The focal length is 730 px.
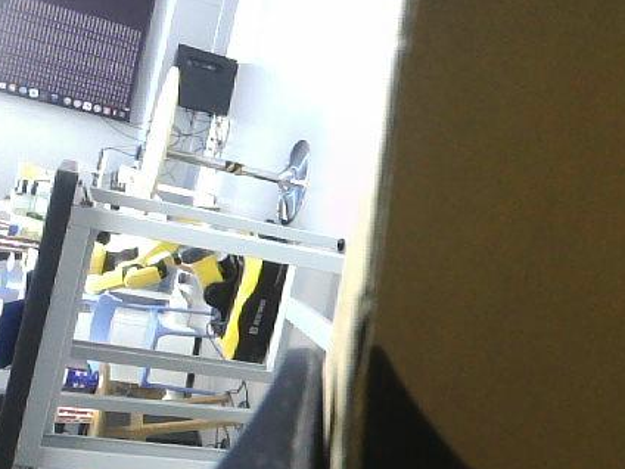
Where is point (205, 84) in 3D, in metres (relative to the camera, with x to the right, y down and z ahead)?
(-0.992, -1.395, 6.761)

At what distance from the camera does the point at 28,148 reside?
654.0 centimetres

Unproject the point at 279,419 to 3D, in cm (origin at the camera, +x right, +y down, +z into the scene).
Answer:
(-0.4, 2.3, 9.3)

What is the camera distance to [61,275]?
1781 millimetres

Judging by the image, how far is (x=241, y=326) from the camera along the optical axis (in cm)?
359.4

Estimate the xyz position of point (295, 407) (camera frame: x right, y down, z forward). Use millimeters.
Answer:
(-2, 22, 96)

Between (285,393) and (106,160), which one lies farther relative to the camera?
(106,160)

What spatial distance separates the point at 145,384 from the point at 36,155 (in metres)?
2.70

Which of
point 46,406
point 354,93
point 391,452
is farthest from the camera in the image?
point 354,93

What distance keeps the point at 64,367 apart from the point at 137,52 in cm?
533.1

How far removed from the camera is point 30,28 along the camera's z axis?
642.6 cm

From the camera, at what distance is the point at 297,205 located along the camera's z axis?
3.97 metres

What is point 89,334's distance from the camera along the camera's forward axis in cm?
517.4

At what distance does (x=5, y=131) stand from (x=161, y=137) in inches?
139.75

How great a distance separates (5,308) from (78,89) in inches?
191.18

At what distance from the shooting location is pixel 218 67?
22.223 feet

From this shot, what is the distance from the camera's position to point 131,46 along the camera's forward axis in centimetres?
667.0

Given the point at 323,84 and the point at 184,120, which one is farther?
the point at 184,120

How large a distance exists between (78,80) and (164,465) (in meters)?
5.36

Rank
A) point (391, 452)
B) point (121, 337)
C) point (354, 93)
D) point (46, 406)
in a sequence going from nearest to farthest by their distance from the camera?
point (391, 452)
point (46, 406)
point (354, 93)
point (121, 337)

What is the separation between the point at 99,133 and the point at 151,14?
1193 mm

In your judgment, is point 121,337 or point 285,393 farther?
point 121,337

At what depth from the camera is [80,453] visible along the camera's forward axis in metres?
1.83
